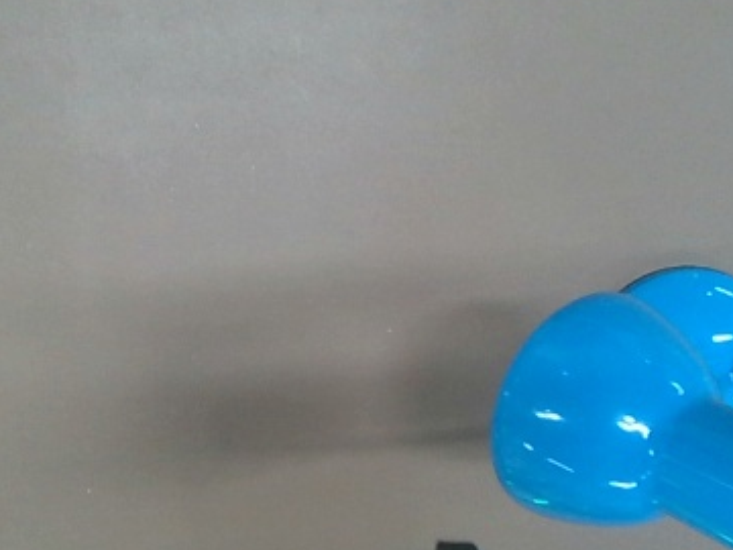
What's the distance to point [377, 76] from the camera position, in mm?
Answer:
552 mm
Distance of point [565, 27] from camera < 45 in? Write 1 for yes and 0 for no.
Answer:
1
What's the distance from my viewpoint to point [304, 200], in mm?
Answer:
559 mm
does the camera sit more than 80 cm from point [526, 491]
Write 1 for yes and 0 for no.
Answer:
0
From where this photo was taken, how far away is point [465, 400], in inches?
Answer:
23.6 in
